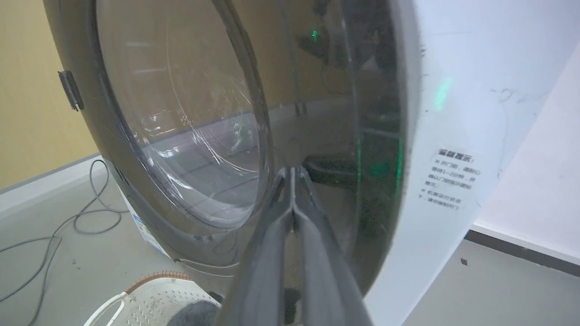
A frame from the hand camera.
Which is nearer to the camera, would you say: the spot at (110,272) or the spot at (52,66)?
spot at (110,272)
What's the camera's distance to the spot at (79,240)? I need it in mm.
658
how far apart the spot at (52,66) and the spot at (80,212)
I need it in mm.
518
